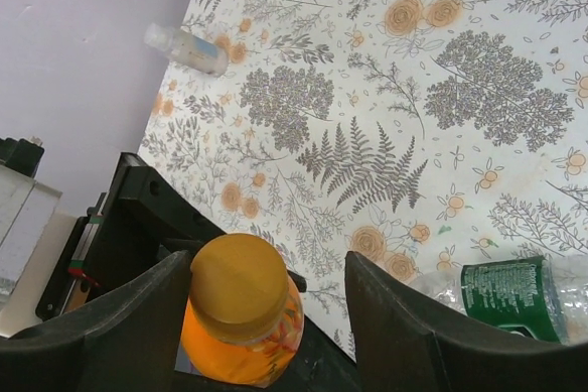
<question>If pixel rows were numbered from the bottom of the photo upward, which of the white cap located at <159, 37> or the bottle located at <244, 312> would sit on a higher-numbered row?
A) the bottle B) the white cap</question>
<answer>B</answer>
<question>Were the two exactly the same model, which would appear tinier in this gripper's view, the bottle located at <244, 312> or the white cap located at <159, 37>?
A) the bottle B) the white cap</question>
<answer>B</answer>
